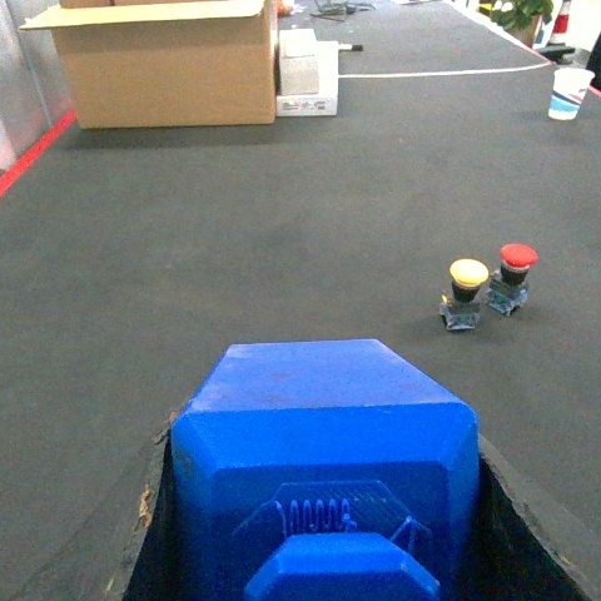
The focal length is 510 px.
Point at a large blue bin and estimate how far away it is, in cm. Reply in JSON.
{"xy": [307, 441], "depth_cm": 7.1}
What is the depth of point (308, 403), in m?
0.08
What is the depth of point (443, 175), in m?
0.92
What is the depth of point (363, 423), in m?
0.07
